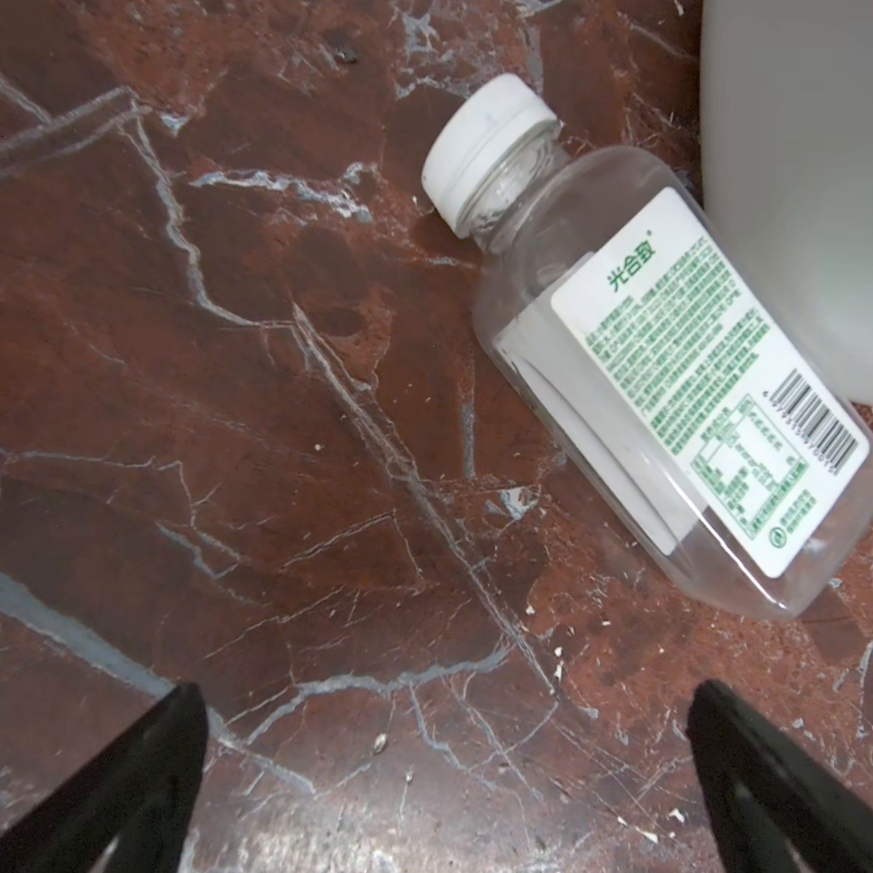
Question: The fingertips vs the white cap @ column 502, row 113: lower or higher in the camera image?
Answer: Lower.

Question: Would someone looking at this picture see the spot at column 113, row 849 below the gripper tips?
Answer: Yes.

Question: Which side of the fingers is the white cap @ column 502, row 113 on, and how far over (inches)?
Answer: Right: 0.6in.

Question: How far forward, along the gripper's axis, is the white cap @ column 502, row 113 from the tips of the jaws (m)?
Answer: Roughly 0.090m.

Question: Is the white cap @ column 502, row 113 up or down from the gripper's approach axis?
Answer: Up.

